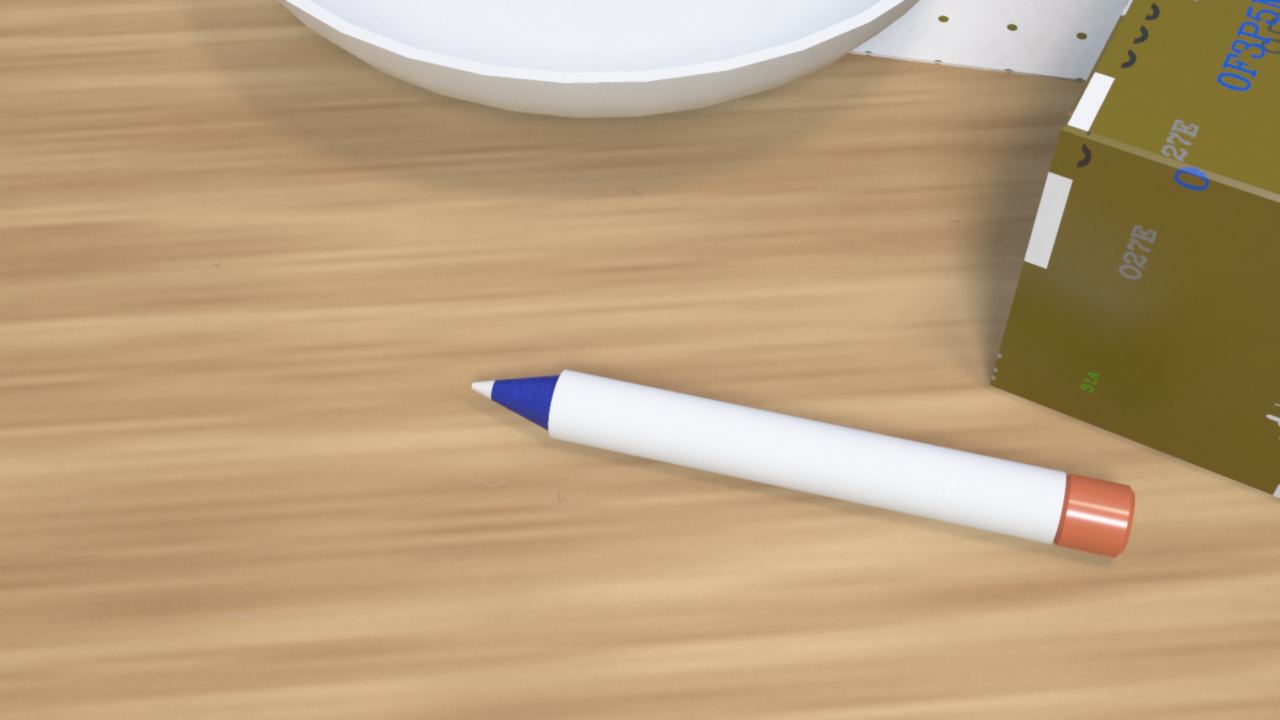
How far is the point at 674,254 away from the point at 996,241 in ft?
0.229

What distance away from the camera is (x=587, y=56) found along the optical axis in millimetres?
370

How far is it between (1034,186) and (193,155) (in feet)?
0.625

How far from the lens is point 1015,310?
29.4 cm

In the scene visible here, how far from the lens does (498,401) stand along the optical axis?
0.998ft

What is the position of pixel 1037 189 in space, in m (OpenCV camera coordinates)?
(0.089, -0.038, 0.349)

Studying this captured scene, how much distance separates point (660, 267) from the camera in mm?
335

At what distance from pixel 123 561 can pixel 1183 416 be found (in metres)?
0.200

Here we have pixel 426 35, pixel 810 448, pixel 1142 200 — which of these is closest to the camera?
pixel 1142 200

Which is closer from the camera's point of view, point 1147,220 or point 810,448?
point 1147,220

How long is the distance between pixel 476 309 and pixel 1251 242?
0.153m

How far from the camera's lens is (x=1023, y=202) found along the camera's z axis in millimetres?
346

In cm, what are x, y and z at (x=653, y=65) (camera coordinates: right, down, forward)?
(0.3, -6.9, 36.7)

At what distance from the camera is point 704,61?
368 mm

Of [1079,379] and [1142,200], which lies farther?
[1079,379]

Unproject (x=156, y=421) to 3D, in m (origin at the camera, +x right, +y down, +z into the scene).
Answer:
(-0.096, 0.012, 0.311)

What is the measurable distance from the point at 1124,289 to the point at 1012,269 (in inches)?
2.28

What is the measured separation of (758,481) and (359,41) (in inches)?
4.71

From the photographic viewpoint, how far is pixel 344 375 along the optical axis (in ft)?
1.041

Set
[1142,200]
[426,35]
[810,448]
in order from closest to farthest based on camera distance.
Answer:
[1142,200] → [810,448] → [426,35]

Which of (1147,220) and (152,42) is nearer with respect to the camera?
(1147,220)

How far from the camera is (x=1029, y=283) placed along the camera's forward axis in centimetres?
28.7

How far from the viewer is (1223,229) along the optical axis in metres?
0.257
